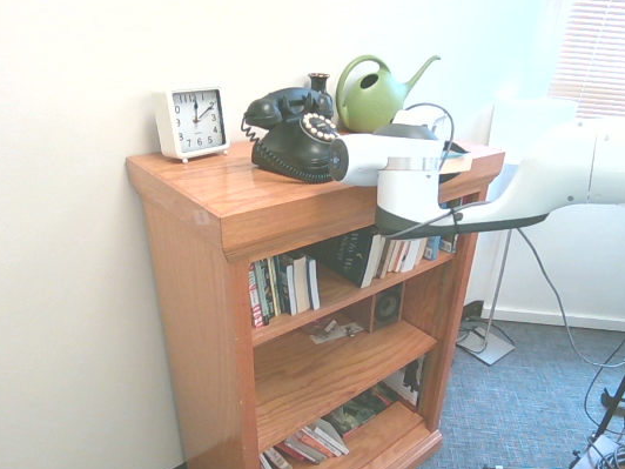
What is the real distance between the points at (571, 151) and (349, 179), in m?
0.319
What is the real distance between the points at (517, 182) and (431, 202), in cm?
13.3
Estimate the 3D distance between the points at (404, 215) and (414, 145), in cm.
10.4
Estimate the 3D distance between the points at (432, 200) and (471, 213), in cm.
6.9
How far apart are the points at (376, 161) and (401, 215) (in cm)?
9.1
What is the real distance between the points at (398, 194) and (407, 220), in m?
0.041
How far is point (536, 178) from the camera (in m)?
0.616
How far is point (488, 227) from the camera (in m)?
0.676
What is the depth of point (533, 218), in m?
0.645
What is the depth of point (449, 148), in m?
0.928
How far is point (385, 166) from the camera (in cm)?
72.4
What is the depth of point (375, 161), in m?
0.725
